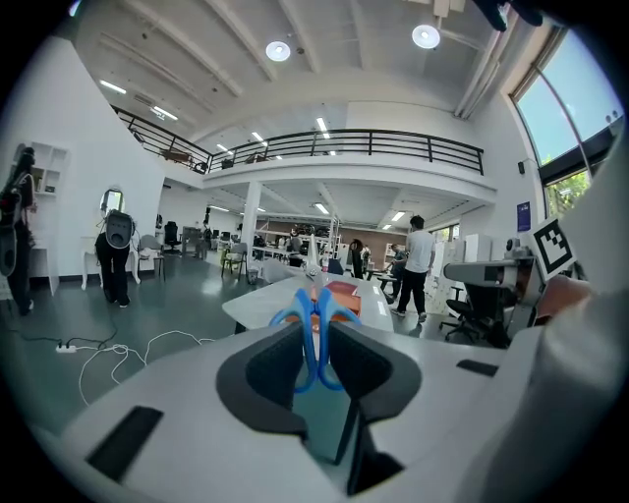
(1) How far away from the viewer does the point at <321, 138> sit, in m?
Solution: 3.133 metres
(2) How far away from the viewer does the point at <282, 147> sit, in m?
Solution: 3.553 metres
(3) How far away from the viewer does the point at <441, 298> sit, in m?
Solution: 2.918 metres
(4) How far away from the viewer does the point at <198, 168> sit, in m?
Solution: 4.145 metres
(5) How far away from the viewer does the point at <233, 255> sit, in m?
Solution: 2.923 metres
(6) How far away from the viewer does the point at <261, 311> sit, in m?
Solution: 0.541 metres
